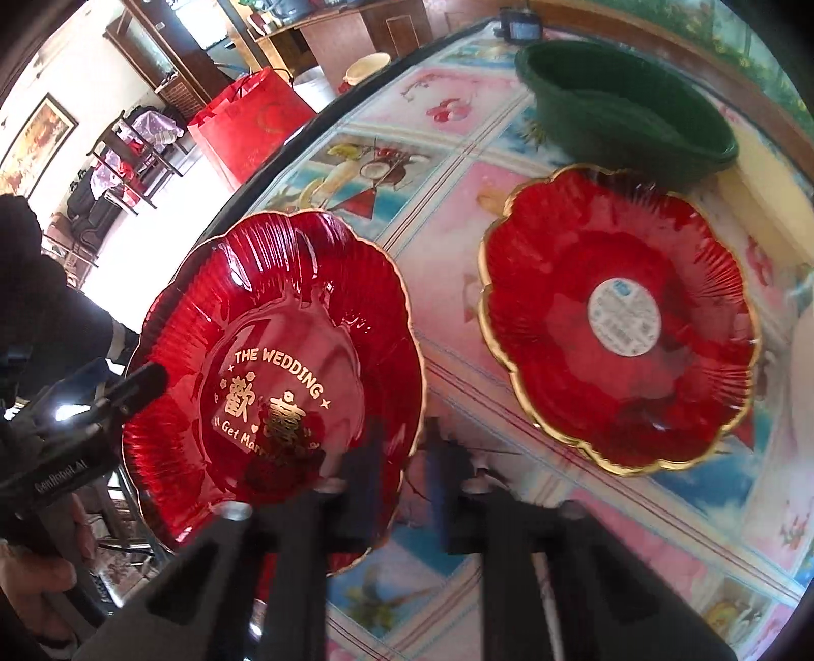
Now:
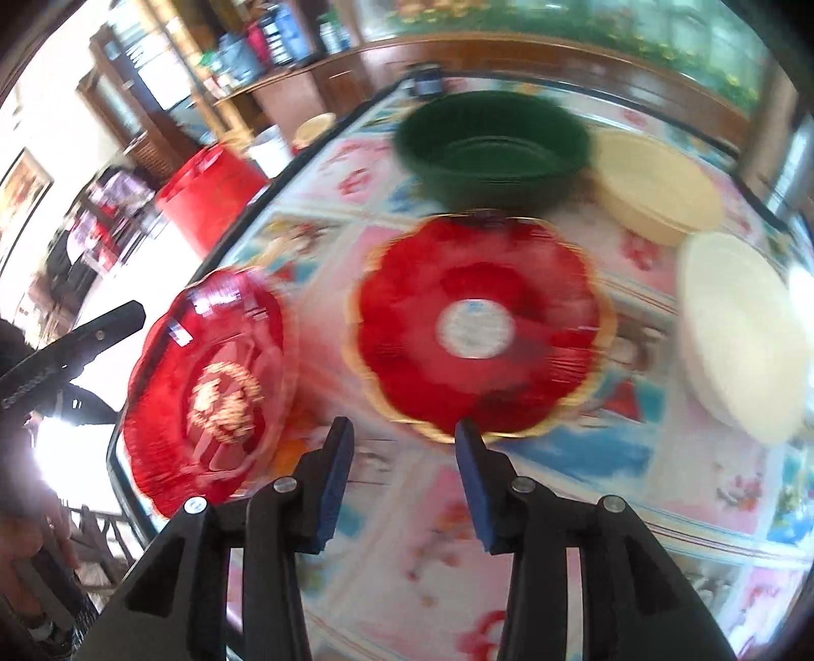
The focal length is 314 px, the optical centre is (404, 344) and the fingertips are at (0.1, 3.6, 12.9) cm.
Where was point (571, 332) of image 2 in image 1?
[724, 342]
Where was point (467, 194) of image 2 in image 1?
[611, 146]
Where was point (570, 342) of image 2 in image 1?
[723, 355]
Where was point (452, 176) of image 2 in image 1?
[602, 118]
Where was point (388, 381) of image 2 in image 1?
[527, 370]
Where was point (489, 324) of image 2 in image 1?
[636, 313]
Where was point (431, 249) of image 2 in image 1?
[571, 206]
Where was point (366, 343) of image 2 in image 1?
[498, 315]
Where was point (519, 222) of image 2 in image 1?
[669, 195]
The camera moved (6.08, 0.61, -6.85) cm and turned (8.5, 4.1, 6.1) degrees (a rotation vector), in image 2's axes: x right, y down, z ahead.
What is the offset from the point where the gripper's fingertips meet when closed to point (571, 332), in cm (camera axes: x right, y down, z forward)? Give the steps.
Same point in image 1: (724, 342)
Lens distortion: too large to triangulate
Estimated depth: about 17.6 cm
Right of the camera: about 10.4 cm
Down from the camera: about -0.8 cm
From the fingertips = (right, down, depth) - fingertips = (10.4, -0.8, 17.6) - (0.1, 3.6, 12.9) = (10.3, -4.4, 4.7) cm
Between the fingers? no
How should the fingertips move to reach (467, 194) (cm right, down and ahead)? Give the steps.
Same point in image 1: (611, 146)
Lens distortion: too large to triangulate
Estimated depth: about 20.3 cm
Right of the camera: about 4.5 cm
Down from the camera: about -10.7 cm
From the fingertips = (right, down, depth) - fingertips = (4.5, -10.7, 20.3) - (0.1, 3.6, 12.9) = (4.4, -14.3, 7.4) cm
Between the fingers? no
